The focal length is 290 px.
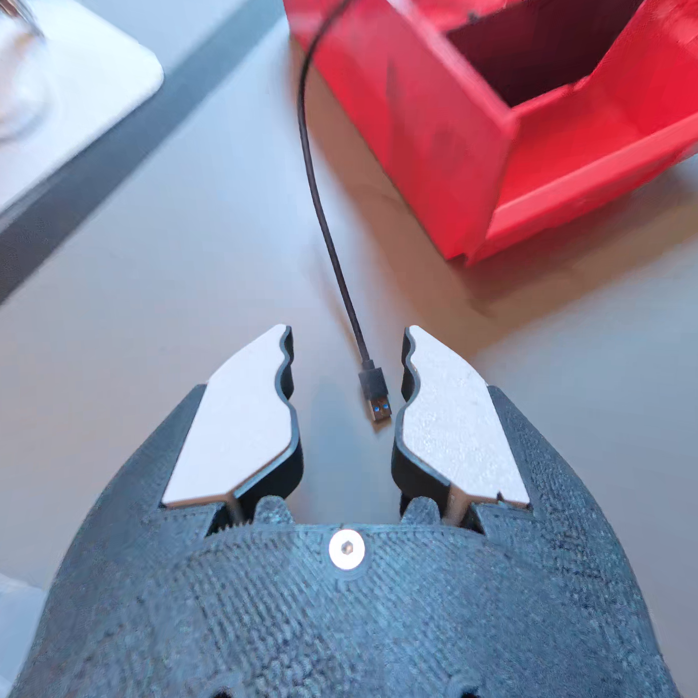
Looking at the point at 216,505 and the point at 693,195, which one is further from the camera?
the point at 693,195

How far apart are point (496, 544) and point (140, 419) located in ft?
0.665

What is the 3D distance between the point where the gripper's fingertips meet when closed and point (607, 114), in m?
0.288

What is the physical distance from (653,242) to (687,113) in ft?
0.283

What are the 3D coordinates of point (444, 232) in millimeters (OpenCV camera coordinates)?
(61, -74, 186)

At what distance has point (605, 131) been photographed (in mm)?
231

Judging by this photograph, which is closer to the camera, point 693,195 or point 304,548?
point 304,548

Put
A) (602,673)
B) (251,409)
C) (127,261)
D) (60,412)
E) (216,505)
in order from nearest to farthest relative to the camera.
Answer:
(602,673)
(216,505)
(251,409)
(60,412)
(127,261)

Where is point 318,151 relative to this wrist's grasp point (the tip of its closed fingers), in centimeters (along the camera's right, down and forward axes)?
(-2.4, -14.7, 8.6)

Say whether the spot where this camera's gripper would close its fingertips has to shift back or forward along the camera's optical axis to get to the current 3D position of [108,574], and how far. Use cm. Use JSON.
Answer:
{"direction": "back", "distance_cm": 9.4}

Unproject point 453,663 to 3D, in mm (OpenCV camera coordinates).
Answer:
(14, 42, 39)

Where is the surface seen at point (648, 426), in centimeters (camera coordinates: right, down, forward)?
(18.3, 4.8, 17.9)

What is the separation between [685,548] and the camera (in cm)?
16.4

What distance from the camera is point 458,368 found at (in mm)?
99

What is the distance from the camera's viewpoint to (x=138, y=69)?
0.806 ft

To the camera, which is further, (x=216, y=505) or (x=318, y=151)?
(x=318, y=151)

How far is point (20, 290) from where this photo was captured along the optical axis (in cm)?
20.3

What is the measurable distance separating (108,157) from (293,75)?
0.541 feet

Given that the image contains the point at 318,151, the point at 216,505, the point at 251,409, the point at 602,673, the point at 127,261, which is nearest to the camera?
the point at 602,673

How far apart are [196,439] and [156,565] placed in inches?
1.09

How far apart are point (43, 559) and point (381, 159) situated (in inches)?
13.00

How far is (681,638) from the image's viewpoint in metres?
0.154

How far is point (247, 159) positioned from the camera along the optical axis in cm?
22.9

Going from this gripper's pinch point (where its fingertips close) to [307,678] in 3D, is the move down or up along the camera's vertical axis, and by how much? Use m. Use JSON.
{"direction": "down", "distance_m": 0.051}

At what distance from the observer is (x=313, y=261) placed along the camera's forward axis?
0.683ft

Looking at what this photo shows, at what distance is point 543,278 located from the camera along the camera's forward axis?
0.204 metres

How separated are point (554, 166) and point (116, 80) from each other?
360 mm
